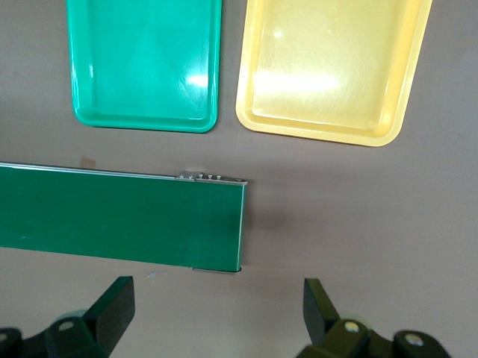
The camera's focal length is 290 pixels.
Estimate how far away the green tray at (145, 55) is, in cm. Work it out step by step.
True size ≈ 24.9 cm
Opposite edges: (71, 66), (218, 66)
Apparent size = 218 − 71 = 147 px
Depth = focal length × true size ÷ apparent size = 290 × 24.9 ÷ 147 = 49.1 cm
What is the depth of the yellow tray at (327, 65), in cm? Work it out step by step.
True size ≈ 26.3 cm
Opposite edges: (242, 54), (413, 74)
Apparent size = √((413 − 242)² + (74 − 54)²) = 172 px
Depth = focal length × true size ÷ apparent size = 290 × 26.3 ÷ 172 = 44.3 cm
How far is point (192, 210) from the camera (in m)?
0.469
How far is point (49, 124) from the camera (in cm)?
53.1
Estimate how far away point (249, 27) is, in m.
0.442
